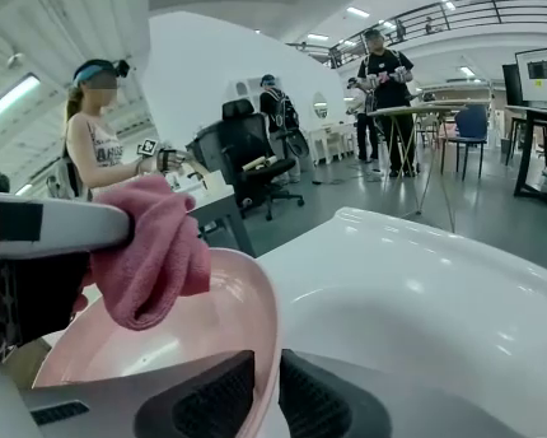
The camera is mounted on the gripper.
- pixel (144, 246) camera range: 4in
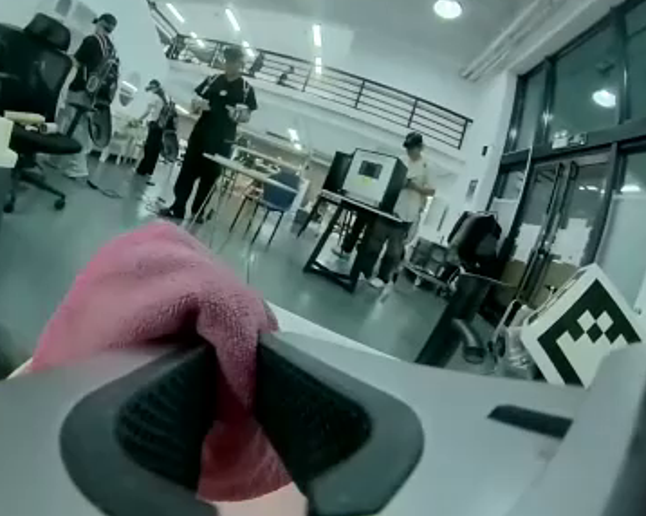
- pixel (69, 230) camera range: 43in
